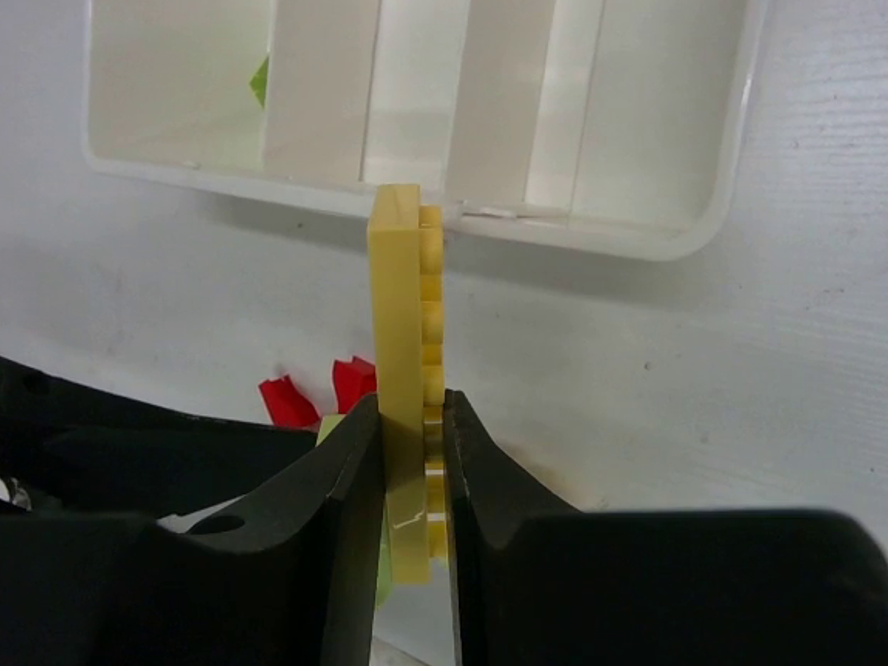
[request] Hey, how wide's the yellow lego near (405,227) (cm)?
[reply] 1.4 cm.
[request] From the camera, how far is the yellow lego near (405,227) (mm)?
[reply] 112 mm.
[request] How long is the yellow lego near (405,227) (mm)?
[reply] 97 mm.
